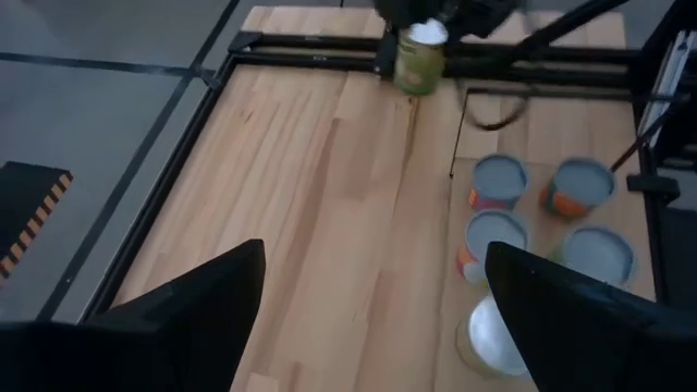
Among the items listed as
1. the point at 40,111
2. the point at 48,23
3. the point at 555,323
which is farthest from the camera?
the point at 48,23

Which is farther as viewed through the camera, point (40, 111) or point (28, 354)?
point (40, 111)

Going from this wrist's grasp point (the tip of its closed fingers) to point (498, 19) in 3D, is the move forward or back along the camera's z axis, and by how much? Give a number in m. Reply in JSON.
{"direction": "forward", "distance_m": 0.260}

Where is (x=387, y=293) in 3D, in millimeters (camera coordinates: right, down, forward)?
(49, 128, 479)

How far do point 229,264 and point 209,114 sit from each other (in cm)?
68.3

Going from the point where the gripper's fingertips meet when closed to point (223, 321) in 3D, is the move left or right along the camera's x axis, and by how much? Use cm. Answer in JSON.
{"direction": "left", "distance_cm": 3.8}

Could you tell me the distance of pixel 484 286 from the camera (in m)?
0.422

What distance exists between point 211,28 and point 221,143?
6.738ft

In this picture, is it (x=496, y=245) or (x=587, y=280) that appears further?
(x=496, y=245)

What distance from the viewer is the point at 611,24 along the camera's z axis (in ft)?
2.099

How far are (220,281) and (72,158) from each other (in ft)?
7.952

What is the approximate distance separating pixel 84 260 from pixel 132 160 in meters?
0.555

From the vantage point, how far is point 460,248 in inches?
16.16

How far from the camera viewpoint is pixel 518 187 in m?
0.418

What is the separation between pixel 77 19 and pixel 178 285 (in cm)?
356.8

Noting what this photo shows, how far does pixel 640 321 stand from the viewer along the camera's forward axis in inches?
2.38

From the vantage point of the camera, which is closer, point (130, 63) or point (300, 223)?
point (300, 223)

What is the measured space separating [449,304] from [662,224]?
0.311 metres

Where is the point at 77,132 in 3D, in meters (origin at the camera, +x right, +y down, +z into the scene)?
(-1.598, -0.393, 2.043)

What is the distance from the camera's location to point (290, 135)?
2.093 feet

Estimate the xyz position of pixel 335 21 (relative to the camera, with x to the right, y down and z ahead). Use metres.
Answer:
(-0.032, -0.389, 0.766)

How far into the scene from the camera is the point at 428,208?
1.731 ft

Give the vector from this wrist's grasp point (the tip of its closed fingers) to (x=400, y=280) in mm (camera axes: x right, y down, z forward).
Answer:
(58, 92, 375)

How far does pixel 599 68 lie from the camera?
59.7 cm

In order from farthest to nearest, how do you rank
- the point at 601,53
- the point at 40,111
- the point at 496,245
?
the point at 40,111, the point at 601,53, the point at 496,245

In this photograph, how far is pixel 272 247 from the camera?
53.7 cm

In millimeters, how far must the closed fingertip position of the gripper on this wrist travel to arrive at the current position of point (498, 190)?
353
